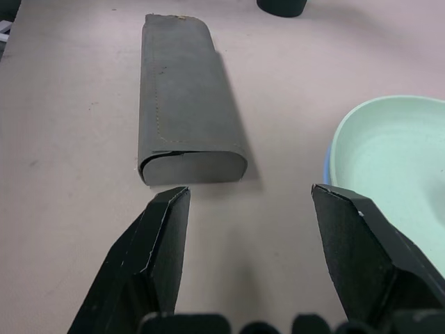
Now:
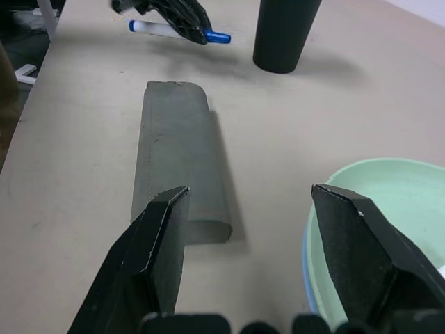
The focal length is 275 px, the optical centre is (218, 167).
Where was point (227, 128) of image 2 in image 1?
[233, 69]
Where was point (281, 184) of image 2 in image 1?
[294, 125]
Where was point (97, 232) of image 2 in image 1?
[101, 170]
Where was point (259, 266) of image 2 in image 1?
[275, 203]
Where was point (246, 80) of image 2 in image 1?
[251, 22]
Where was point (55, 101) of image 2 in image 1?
[41, 37]
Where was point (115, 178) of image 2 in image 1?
[116, 117]
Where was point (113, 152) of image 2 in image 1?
[112, 91]
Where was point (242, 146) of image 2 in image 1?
[250, 88]
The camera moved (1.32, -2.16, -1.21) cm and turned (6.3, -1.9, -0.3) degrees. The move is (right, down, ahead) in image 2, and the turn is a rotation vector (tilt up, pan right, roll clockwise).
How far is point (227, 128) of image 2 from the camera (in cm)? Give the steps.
Same point in image 1: (233, 69)
Lens distortion: small
With the camera's turn undone = (233, 69) rotated by (-6.3, 1.9, 0.3) degrees = (242, 102)
Shift in y = 102 − 128 = -26 px
Pixels from centre = 102 − 167 = -65 px
Depth = (focal length × move down − pixels from centre × move ahead) / shift = (275 × (-2.16) − (-65) × (-1.21)) / (-26) = (-594 − 78.65) / (-26) = -672.65 / (-26) = 25.9 cm
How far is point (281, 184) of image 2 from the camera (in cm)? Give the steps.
Same point in image 1: (294, 125)
Lens distortion: small
With the camera's turn undone = (294, 125) rotated by (-6.3, 1.9, 0.3) degrees = (303, 156)
Shift in y = 156 − 184 = -28 px
Pixels from centre = 156 − 167 = -11 px
Depth = (focal length × move down − pixels from centre × move ahead) / shift = (275 × (-2.16) − (-11) × (-1.21)) / (-28) = (-594 − 13.31) / (-28) = -607.31 / (-28) = 21.7 cm
